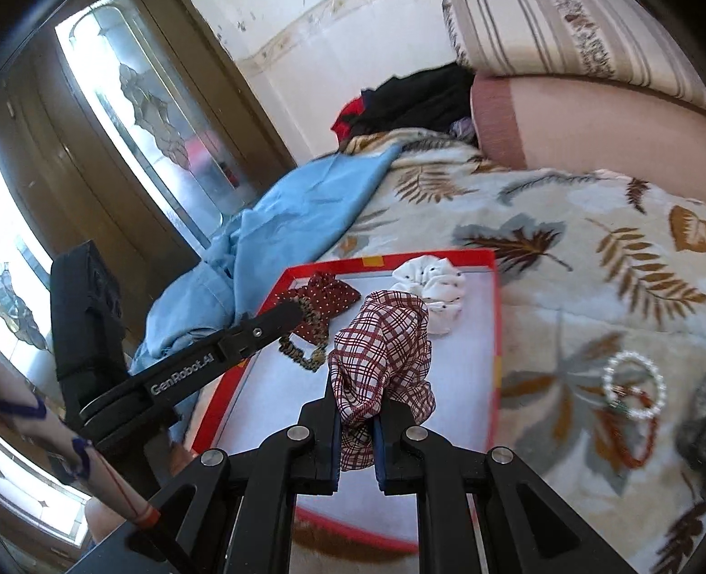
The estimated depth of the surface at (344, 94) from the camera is 33.0 in.
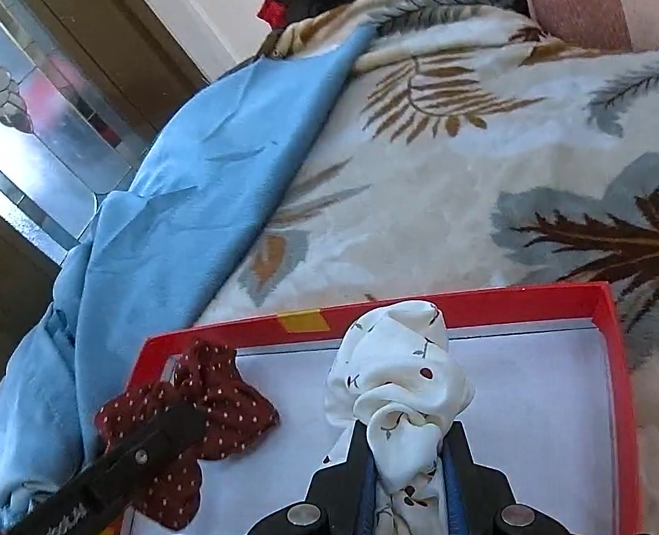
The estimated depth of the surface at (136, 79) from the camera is 35.2 in.
